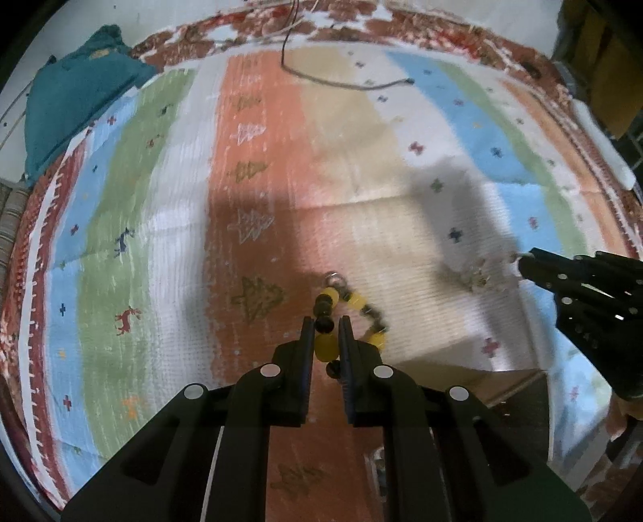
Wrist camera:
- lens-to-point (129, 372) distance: 15.4 centimeters
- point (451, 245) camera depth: 21.4 centimeters
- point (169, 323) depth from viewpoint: 17.3 centimeters
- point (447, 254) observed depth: 21.1 centimeters
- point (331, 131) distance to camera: 25.7 centimeters
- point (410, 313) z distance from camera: 19.1 centimeters
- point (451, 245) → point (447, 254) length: 1.2 centimeters
